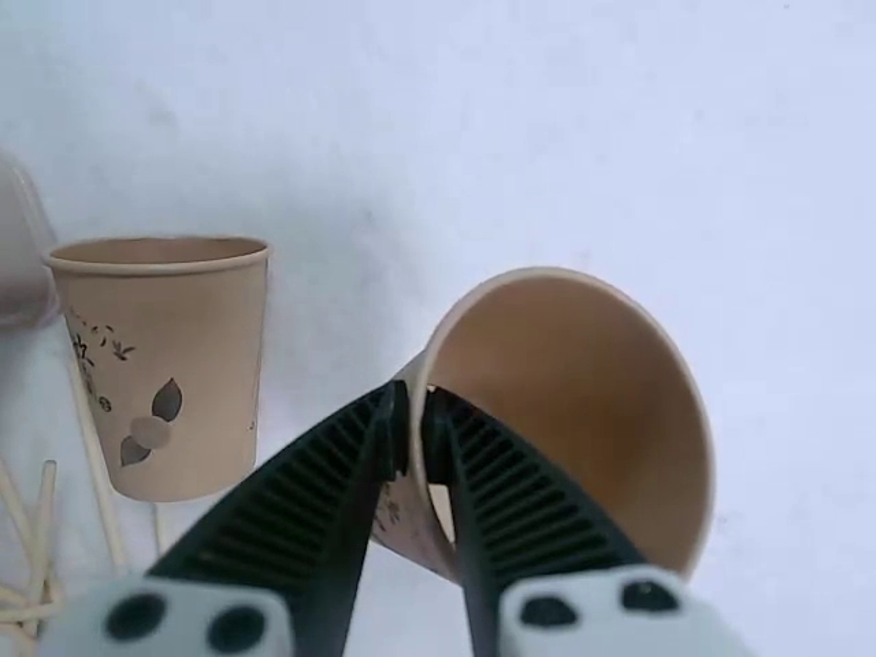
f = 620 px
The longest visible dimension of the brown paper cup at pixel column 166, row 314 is 10 centimetres.
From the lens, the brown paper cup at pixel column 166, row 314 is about 20 centimetres away.
